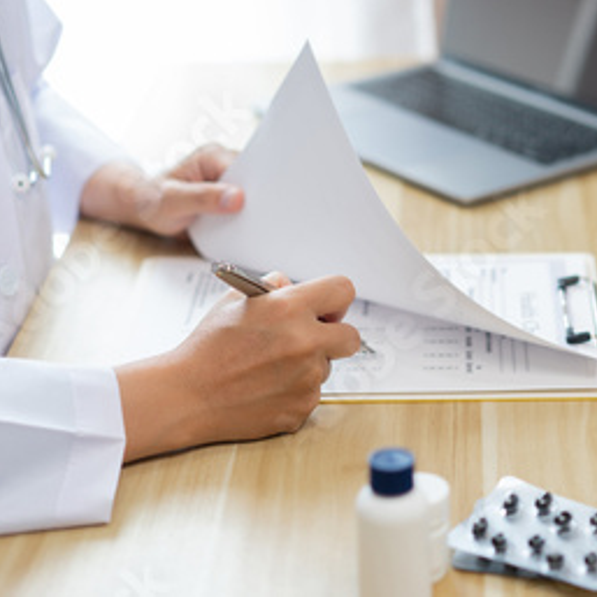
How far away does the clipboard at (419, 337) sit from the point where this was shot? (in metres) Answer in JSON. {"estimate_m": 1.22}
Say how far the laptop keyboard at (491, 117) is from the pen at (254, 286). (in metres) Answer in JSON. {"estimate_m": 0.48}
Give me the range from the camera to the printed form at (386, 270). (in metres) Answer in JSON. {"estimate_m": 1.20}
